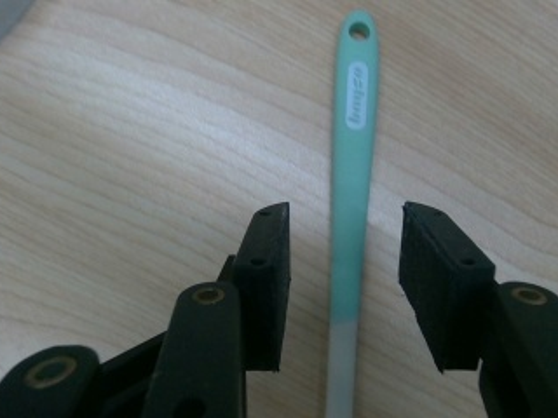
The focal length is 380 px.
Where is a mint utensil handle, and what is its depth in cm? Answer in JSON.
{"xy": [351, 157], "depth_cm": 13.2}
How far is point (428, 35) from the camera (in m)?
0.14
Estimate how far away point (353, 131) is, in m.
0.13
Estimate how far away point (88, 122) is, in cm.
13.4
